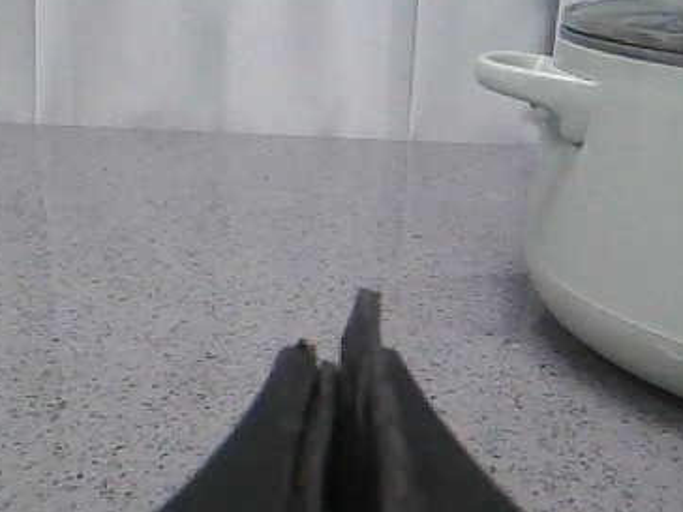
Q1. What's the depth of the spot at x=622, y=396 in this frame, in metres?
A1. 0.36 metres

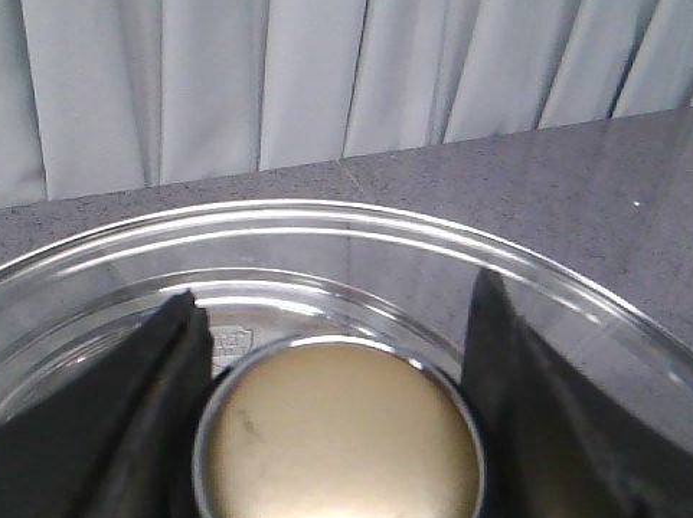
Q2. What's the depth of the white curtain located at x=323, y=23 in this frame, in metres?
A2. 0.62 metres

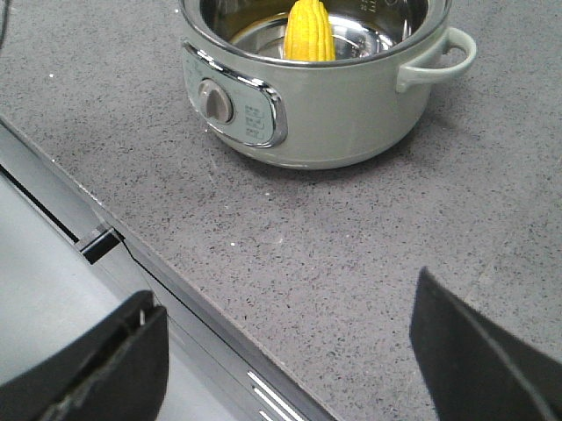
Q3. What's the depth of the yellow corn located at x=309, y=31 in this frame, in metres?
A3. 0.41 metres

